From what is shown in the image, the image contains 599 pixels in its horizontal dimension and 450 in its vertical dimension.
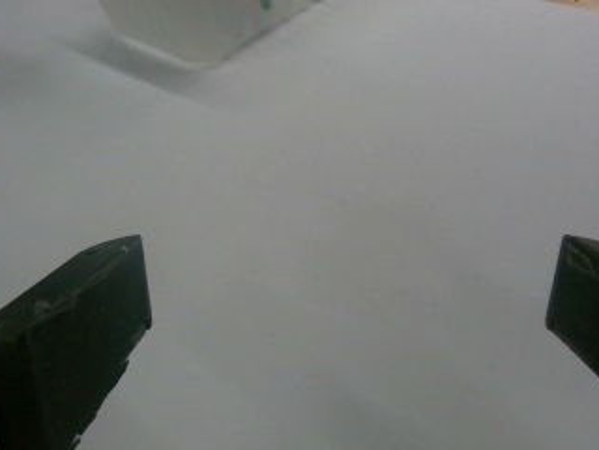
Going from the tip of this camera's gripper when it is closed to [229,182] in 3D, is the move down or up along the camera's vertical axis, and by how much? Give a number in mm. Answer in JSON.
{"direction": "up", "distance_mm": 32}

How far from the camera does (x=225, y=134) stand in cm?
27.7

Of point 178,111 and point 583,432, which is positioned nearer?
point 583,432

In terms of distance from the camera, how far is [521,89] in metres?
0.278

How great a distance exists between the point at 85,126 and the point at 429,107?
24.4 centimetres

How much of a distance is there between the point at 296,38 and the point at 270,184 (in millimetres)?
172

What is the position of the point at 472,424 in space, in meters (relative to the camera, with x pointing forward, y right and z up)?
(0.154, 0.067, -0.077)

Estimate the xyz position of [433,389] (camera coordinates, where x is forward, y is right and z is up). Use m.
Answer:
(0.163, 0.054, -0.067)

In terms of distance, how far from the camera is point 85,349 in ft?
0.219

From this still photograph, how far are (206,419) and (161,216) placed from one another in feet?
0.381

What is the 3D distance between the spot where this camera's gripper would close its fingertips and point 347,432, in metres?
0.087

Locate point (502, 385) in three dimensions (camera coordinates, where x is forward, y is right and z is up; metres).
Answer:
(0.161, 0.082, -0.065)

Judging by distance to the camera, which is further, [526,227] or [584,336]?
[526,227]

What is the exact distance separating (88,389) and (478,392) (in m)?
0.147

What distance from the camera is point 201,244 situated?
220mm

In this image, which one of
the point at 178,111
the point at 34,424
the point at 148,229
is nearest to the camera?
the point at 34,424

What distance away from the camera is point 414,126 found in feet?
0.865

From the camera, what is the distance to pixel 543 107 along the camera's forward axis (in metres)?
0.263

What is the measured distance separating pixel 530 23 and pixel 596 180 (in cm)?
18.6

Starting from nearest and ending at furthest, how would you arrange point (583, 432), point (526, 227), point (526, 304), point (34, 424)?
point (34, 424), point (583, 432), point (526, 304), point (526, 227)

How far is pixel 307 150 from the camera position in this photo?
25.9 cm

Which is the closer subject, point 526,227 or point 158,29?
point 526,227

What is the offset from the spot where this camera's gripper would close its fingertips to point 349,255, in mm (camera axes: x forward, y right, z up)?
(95, 13, -9)

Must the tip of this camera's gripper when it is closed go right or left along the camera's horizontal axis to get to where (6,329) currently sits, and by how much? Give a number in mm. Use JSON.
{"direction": "left", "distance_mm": 52}

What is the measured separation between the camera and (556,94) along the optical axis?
0.886ft

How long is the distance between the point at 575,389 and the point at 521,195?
0.336ft

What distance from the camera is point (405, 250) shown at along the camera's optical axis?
0.205 meters
